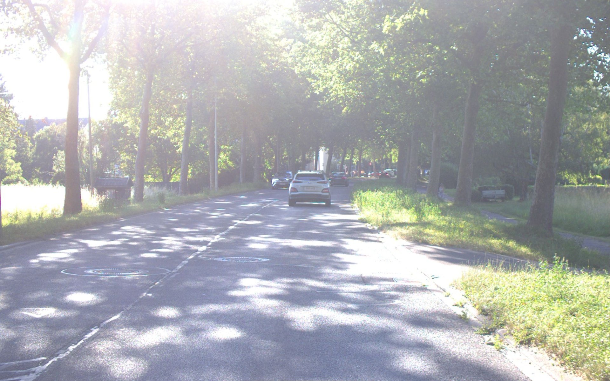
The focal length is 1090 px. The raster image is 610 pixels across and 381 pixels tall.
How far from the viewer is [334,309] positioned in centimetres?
1217

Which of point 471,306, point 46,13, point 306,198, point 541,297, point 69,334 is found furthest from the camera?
point 306,198

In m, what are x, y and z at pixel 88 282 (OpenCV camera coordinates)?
(-2.92, 1.29, 14.85)

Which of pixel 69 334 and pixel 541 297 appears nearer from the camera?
pixel 69 334

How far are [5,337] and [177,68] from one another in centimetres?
4652

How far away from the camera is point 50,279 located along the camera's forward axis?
1516 cm

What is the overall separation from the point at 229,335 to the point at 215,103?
208 ft

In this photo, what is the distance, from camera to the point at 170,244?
2256 cm

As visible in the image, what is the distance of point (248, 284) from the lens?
1477cm

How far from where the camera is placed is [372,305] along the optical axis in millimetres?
12589

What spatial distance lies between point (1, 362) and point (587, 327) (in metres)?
4.93

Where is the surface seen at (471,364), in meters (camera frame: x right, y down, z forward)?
(1.35, 1.42, 8.72)

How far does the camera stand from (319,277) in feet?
51.7

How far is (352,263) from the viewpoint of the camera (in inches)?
712

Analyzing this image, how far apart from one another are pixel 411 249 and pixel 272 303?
327 inches

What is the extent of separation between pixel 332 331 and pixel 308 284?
4.38 m

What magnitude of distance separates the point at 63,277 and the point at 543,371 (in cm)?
865

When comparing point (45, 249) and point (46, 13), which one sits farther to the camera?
point (46, 13)

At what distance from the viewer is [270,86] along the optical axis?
7367 centimetres

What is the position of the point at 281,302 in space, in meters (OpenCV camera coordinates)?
(-0.26, 1.35, 12.83)

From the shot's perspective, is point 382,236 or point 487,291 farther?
point 382,236

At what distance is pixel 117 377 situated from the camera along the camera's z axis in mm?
8068

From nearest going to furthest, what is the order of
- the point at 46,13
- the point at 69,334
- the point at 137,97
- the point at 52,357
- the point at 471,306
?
the point at 52,357 < the point at 69,334 < the point at 471,306 < the point at 46,13 < the point at 137,97
